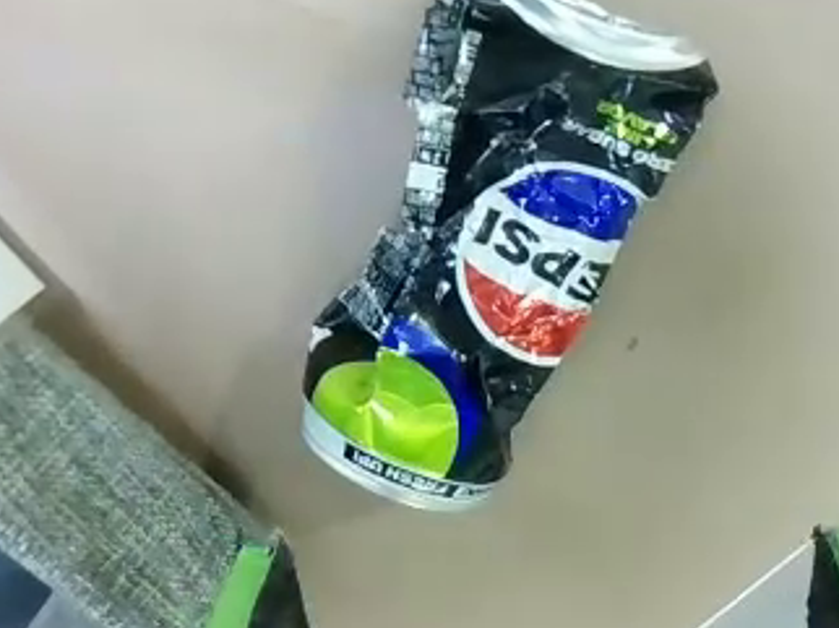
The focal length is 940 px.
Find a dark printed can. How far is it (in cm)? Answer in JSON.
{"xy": [556, 110], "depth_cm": 20.6}
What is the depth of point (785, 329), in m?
0.269
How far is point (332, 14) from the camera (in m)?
0.228
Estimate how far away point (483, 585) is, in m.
0.282
